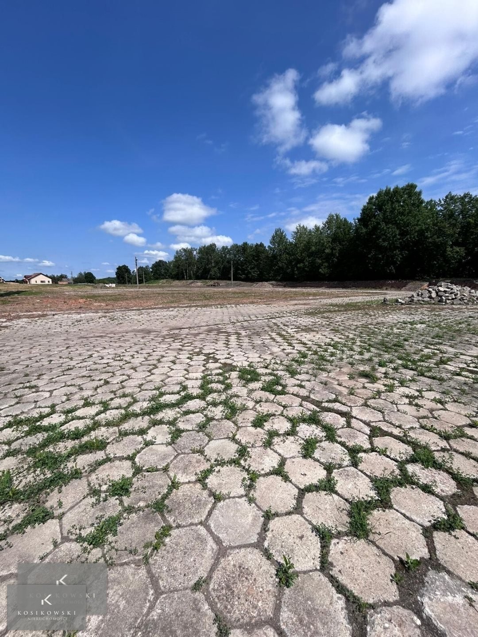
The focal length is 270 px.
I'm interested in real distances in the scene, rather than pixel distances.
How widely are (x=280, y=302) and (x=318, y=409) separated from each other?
14.3m

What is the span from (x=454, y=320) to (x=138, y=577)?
10.7 metres

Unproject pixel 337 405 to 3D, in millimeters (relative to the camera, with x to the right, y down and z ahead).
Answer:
(1082, 956, 2918)

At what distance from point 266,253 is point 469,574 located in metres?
65.8

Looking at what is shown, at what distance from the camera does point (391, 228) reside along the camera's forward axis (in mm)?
33688

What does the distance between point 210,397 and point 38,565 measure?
1943 mm

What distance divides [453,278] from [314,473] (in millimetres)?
38480

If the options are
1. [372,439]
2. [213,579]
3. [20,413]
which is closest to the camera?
[213,579]

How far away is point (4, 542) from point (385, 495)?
2272 millimetres

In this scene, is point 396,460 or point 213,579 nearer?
point 213,579

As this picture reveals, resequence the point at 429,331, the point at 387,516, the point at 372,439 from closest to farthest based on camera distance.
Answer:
1. the point at 387,516
2. the point at 372,439
3. the point at 429,331

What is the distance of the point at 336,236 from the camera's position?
43906 mm

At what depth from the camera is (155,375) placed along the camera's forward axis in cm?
383

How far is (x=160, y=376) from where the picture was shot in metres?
3.79

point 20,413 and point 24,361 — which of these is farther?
point 24,361

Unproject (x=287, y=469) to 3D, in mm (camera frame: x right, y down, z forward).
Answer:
(363, 1129, 1998)

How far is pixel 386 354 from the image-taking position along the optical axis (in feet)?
15.8

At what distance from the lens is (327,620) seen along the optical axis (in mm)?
1127

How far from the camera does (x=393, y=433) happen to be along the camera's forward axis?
94.3 inches

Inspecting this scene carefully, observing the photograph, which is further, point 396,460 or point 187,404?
point 187,404

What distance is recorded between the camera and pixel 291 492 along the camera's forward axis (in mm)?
1793

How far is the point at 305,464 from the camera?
6.71 feet

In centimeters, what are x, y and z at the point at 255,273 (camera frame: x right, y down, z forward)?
(415, -1134, 6669)
